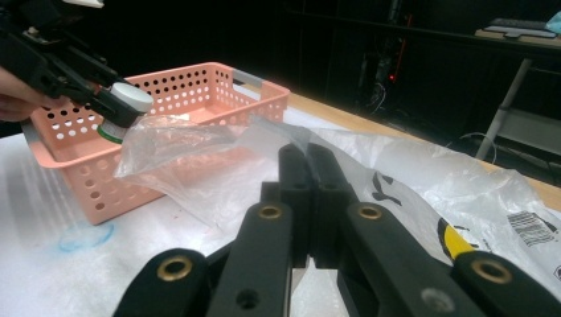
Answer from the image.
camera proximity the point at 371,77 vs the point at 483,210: the point at 483,210
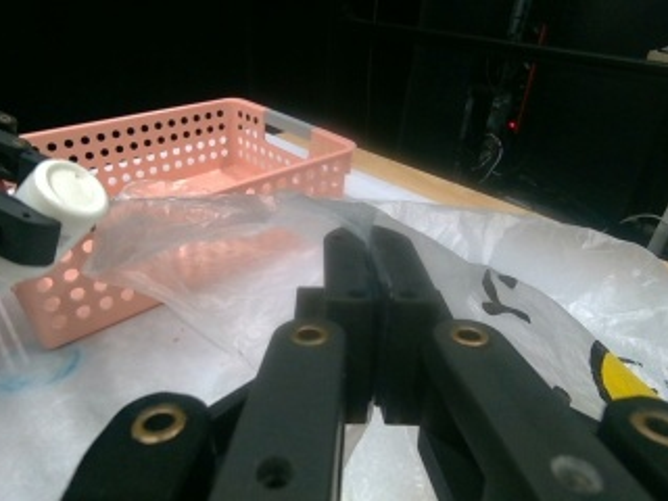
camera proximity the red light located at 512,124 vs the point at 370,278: the point at 370,278
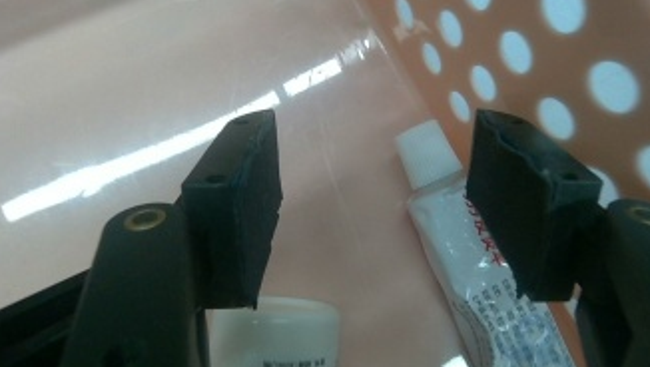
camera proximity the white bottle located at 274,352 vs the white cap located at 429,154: the white bottle
